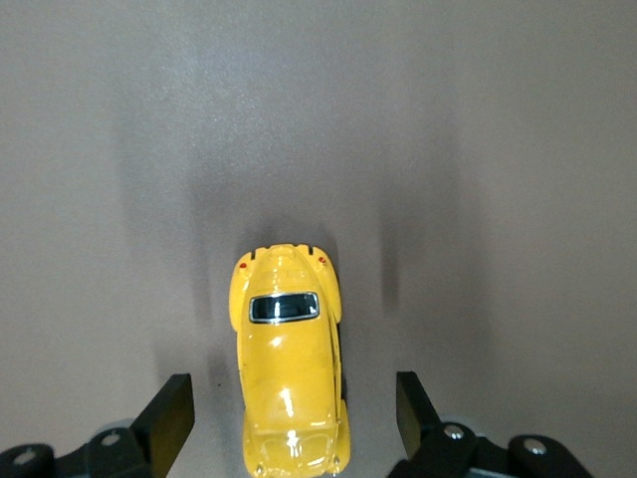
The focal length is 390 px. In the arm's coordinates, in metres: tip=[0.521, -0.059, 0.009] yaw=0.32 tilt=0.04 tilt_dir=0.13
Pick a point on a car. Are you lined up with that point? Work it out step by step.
Car: at (289, 368)
Where the gripper would land: (295, 380)
Gap right in the image ≈ -0.002 m
Gap up in the image ≈ 0.012 m
Image right, in the arm's axes = (cos(yaw), sin(yaw)) = (cos(0.32), sin(0.32)) = (0.949, 0.315)
Image up, in the arm's axes = (-sin(yaw), cos(yaw)) = (-0.315, 0.949)
Move = gap right * image right + gap up * image up = -0.002 * (0.949, 0.315) + 0.012 * (-0.315, 0.949) = (-0.006, 0.011) m
Target = tip + move = (0.521, -0.059) + (-0.006, 0.011) = (0.515, -0.048) m
Length of the move = sqrt((-0.006)^2 + 0.011^2) = 0.013 m
Lined up (within 0.02 m)? 0.013 < 0.02, so yes
